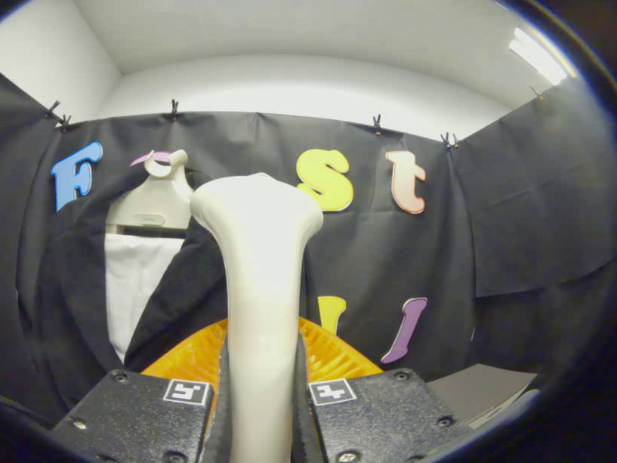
(1) which one closer to camera, the spot at (268, 44) or the spot at (131, 211)? Format: JSON
Solution: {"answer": "spot at (131, 211)"}
(2) From where this photo was taken, how far away is the spot at (252, 294) in cm? Format: JSON
Solution: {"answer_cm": 11.2}
(3) How far is the spot at (62, 257) from me, looking through this camera in cm? Format: JSON
Solution: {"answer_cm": 17.7}
(4) What's the depth of the spot at (99, 147) in this frame in cm? Format: JSON
Solution: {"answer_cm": 58.8}
